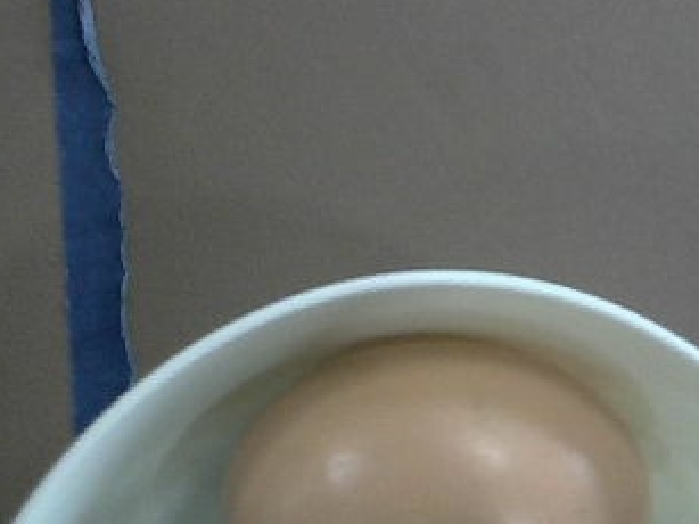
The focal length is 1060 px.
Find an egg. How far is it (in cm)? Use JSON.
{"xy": [438, 497], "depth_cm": 14.7}
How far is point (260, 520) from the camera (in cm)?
15.3
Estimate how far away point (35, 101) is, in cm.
18.3
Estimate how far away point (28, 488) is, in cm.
17.1
